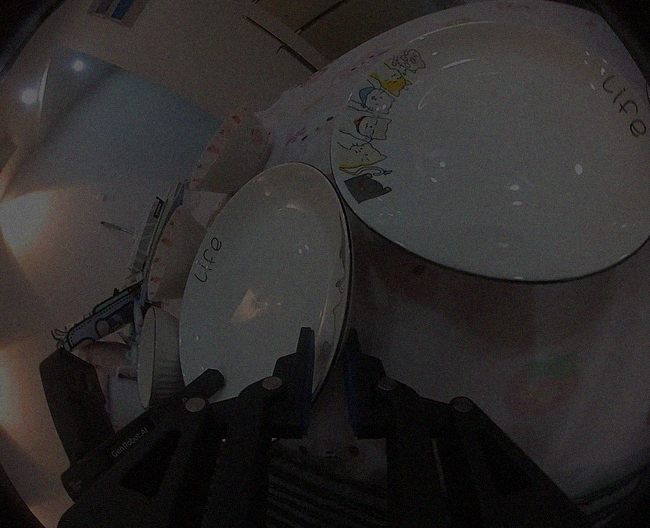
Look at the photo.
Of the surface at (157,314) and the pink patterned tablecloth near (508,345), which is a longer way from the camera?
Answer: the surface at (157,314)
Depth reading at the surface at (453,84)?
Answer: 12 cm
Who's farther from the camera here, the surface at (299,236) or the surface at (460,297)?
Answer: the surface at (299,236)
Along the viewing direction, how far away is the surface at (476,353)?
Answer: 9 cm
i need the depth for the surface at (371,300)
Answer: 13 cm
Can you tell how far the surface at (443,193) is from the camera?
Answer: 11 cm
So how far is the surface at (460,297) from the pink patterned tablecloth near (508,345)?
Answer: 3 cm
